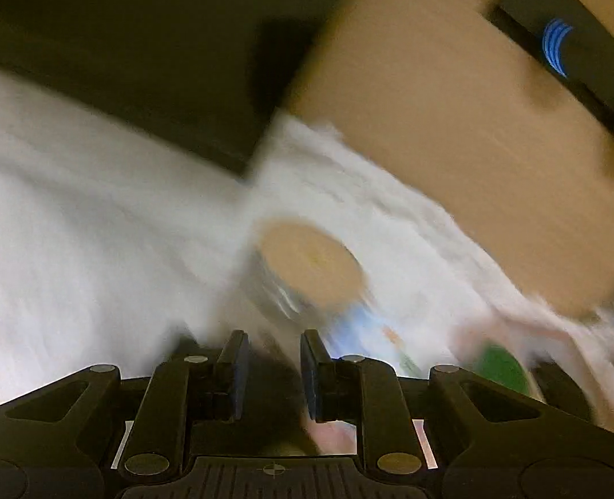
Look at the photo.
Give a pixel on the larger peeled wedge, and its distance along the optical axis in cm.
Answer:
no larger peeled wedge in view
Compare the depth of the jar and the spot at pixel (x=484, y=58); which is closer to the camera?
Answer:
the jar
